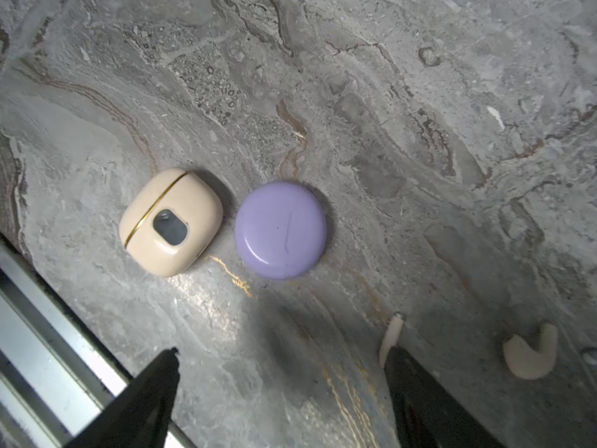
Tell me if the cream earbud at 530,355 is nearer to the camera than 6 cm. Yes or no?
No.
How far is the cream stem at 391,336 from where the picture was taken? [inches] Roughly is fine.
I'd estimate 6 in.
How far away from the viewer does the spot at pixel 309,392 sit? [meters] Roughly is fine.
Somewhere near 0.15 m.
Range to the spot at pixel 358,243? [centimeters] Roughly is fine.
Roughly 15 cm from the viewpoint.
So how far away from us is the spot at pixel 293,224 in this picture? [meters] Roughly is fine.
The spot at pixel 293,224 sits about 0.13 m away.
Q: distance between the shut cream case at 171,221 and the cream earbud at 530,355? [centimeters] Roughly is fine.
Roughly 18 cm in a straight line.
